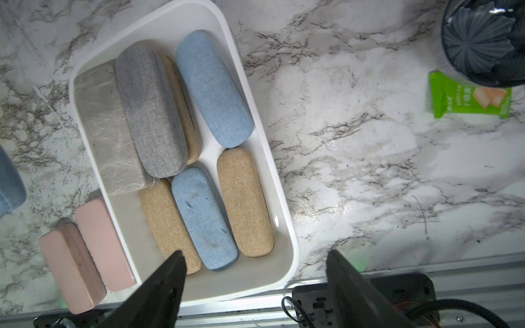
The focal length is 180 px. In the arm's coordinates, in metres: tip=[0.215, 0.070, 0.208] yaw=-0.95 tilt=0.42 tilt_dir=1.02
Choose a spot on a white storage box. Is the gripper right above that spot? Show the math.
White storage box: at (254, 276)
Going straight down, the gripper lands at: (276, 197)
Offset right in the picture ≈ -0.031 m
Offset up in the picture ≈ -0.114 m
Picture right, in the arm's axes = (cos(yaw), sin(yaw)) = (cos(-0.95), sin(-0.95)) = (0.582, -0.813)
Picture up, in the arm's axes = (-sin(yaw), cos(yaw)) = (0.813, 0.582)
Move = offset right × picture right + offset up × picture up = -0.031 × (0.582, -0.813) + (-0.114) × (0.813, 0.582) = (-0.111, -0.041) m
Goal = tip + move = (0.215, 0.070) + (-0.111, -0.041) = (0.104, 0.029) m
Distance to move = √((-0.111)² + (-0.041)²) = 0.118 m
Lined up (within 0.02 m)? 0.118 ≥ 0.02, so no
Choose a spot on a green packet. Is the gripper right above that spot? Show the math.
Green packet: at (454, 97)
Going straight down, the gripper lands at: (276, 197)
Offset right in the picture ≈ 0.215 m
Offset up in the picture ≈ 0.114 m
Picture right, in the arm's axes = (cos(yaw), sin(yaw)) = (cos(-0.95), sin(-0.95)) = (0.582, -0.813)
Picture up, in the arm's axes = (-sin(yaw), cos(yaw)) = (0.813, 0.582)
Move = offset right × picture right + offset up × picture up = 0.215 × (0.582, -0.813) + 0.114 × (0.813, 0.582) = (0.218, -0.108) m
Goal = tip + move = (0.215, 0.070) + (0.218, -0.108) = (0.433, -0.038) m
Distance to move = √(0.218² + (-0.108)²) = 0.243 m
Lined up (within 0.02 m)? 0.243 ≥ 0.02, so no
